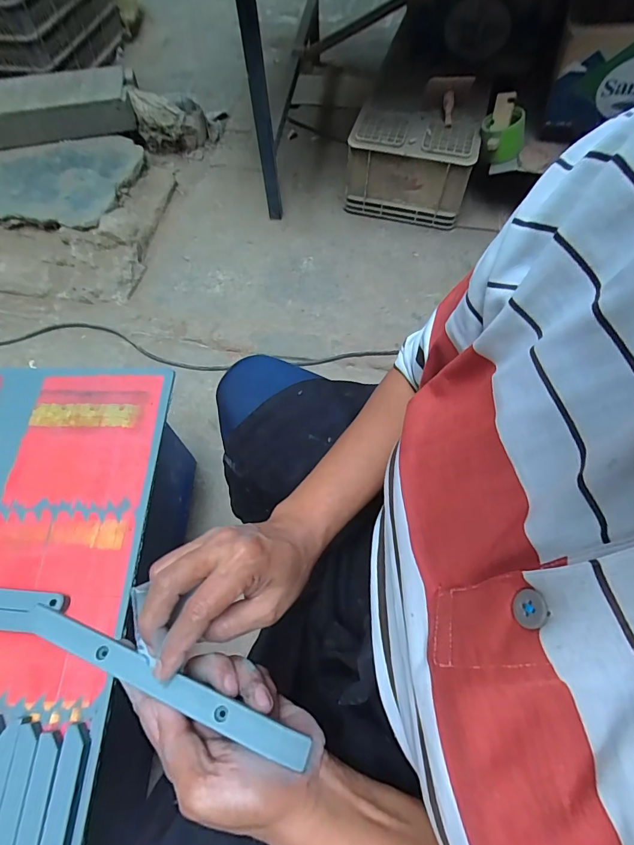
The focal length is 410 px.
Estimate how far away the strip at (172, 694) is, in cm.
24.3
